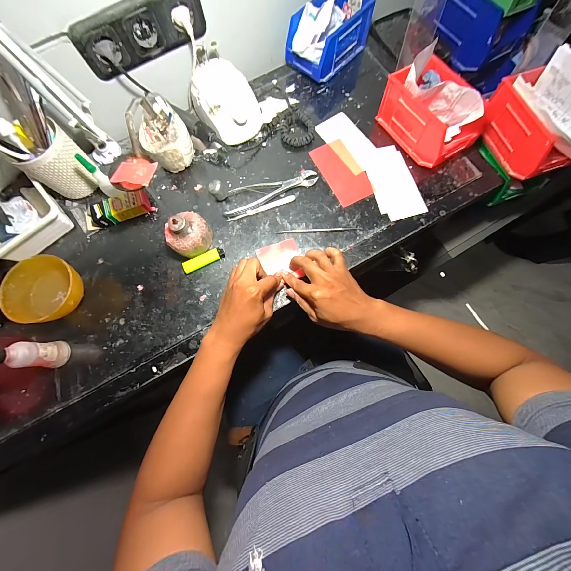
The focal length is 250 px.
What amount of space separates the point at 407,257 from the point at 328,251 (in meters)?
0.24

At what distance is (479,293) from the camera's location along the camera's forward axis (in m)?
1.19

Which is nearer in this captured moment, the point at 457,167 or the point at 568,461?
the point at 568,461

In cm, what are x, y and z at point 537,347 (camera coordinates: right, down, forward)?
(110.6, 27.4, 110.4)

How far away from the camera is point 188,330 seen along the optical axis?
43.7cm

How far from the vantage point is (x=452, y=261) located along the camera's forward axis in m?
1.21

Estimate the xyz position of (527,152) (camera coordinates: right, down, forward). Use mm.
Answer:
(423, -232, 439)

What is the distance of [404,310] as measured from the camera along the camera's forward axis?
0.39 meters

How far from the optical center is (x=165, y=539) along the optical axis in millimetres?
271

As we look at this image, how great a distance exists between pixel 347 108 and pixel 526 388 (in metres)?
0.58

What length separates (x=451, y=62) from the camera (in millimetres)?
612

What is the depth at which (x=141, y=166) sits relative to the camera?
396 millimetres

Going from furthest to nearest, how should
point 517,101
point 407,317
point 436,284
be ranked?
1. point 436,284
2. point 517,101
3. point 407,317

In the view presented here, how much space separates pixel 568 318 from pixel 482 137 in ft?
3.63

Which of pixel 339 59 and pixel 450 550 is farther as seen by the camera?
pixel 339 59

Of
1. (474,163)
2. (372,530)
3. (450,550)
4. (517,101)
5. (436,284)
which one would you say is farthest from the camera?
(436,284)

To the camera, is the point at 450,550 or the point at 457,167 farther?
the point at 457,167

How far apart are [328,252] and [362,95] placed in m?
0.41

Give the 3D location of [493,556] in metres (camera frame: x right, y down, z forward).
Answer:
(0.119, 0.155, 0.144)

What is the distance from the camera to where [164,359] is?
42.4 cm

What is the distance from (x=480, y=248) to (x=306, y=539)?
1.39 metres

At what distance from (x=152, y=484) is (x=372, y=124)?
709 mm

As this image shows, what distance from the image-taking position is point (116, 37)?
0.42m
